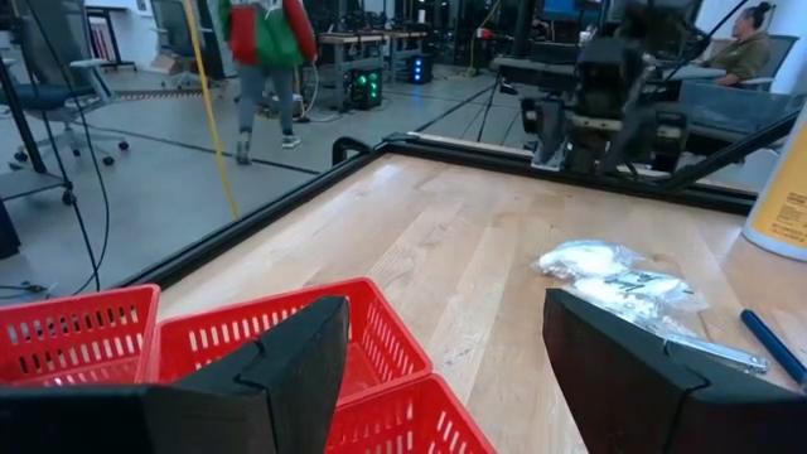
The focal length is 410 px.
Going by the hand-eye camera, the hand must shift toward the red tray at column 73, row 338 down.
To reach the red tray at column 73, row 338, the hand has to go left.
